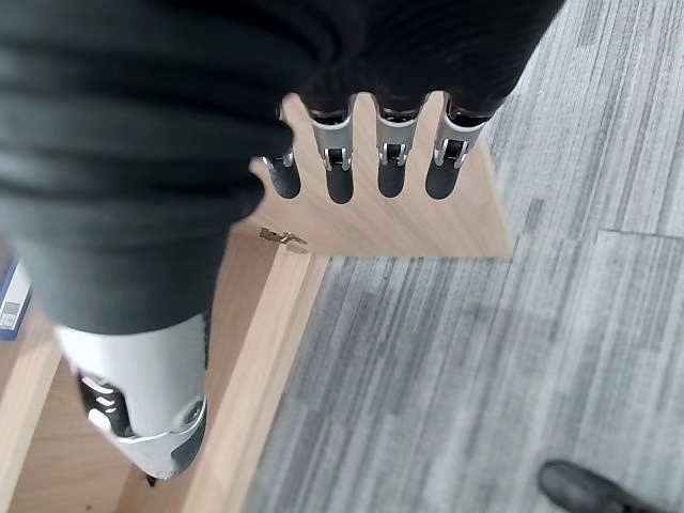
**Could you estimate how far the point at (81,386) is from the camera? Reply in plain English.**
Looking through the camera, the point at (81,386) is about 6.2 cm away.

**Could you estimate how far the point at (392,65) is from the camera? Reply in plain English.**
Looking through the camera, the point at (392,65) is about 6.7 cm away.

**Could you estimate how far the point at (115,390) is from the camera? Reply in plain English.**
Looking through the camera, the point at (115,390) is about 6.1 cm away.

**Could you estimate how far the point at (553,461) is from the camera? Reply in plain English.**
Looking through the camera, the point at (553,461) is about 50.6 cm away.

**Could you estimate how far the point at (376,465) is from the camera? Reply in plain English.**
Looking through the camera, the point at (376,465) is about 64.0 cm away.

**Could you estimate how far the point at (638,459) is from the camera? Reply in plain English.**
Looking through the camera, the point at (638,459) is about 45.4 cm away.

